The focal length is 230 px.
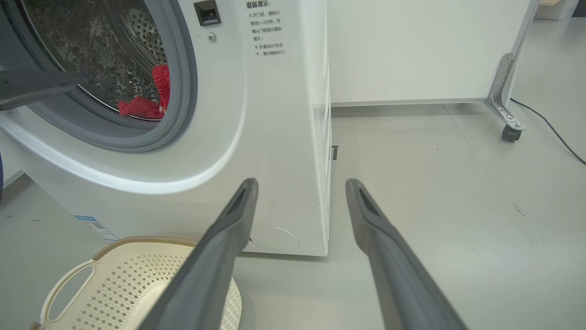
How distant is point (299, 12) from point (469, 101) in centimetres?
87.6

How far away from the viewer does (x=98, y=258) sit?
1.310ft

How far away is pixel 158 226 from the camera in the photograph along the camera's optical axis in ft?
1.535

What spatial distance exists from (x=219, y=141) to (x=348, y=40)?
2.076ft

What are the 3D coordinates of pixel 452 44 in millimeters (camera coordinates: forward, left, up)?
(669, -495, 425)

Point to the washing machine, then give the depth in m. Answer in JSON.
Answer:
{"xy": [275, 137], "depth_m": 0.283}

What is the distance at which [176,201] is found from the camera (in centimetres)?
39.7

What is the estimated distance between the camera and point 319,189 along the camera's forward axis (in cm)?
33.8

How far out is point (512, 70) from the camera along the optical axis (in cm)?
69.0

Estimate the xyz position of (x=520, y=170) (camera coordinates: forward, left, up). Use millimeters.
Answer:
(592, -630, 32)

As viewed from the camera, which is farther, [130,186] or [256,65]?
[130,186]

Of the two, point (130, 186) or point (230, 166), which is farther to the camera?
point (130, 186)

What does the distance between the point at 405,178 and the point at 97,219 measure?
785mm

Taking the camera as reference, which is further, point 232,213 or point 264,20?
point 264,20

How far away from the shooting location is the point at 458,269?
432 millimetres

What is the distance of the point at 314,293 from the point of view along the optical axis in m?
0.444

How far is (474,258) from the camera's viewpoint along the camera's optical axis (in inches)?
17.43

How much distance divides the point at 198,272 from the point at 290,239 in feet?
1.268
